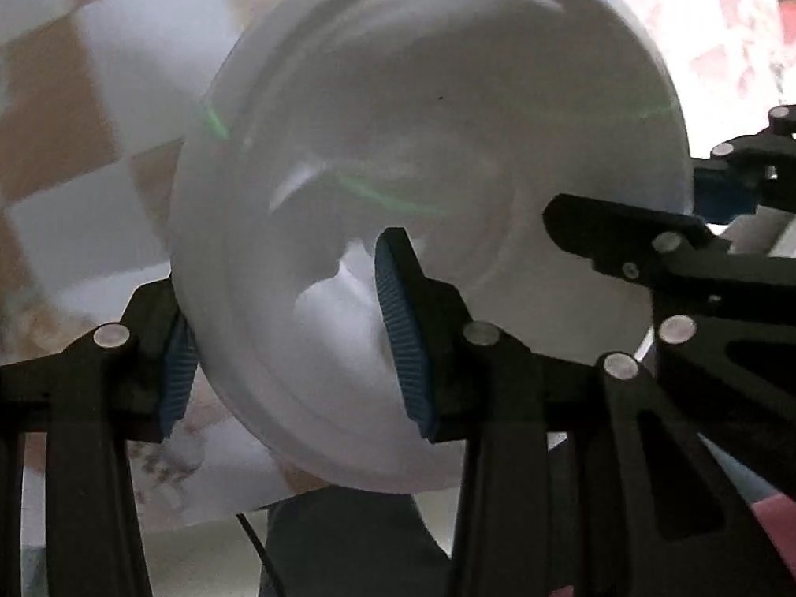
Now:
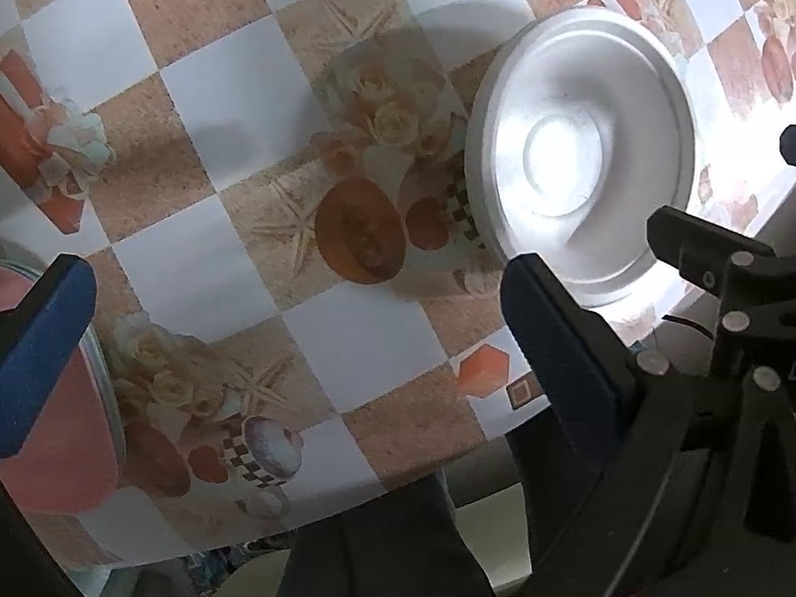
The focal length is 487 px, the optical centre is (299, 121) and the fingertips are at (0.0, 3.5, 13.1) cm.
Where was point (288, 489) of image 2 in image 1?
[189, 485]
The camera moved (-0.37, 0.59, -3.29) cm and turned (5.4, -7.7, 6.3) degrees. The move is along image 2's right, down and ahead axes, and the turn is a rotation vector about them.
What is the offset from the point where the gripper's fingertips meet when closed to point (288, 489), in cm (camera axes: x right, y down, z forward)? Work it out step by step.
Match in image 1: (189, 485)
Lens distortion: too large to triangulate
Depth ≈ 22.0 cm
Right of the camera ≈ -0.6 cm
Down from the camera ≈ 21.0 cm
Offset = (right, down, depth) − fingertips = (-0.6, 21.0, 22.0) − (0.0, 3.5, 13.1) = (-0.6, 17.5, 8.9) cm
Is that point where the fingertips would close? no
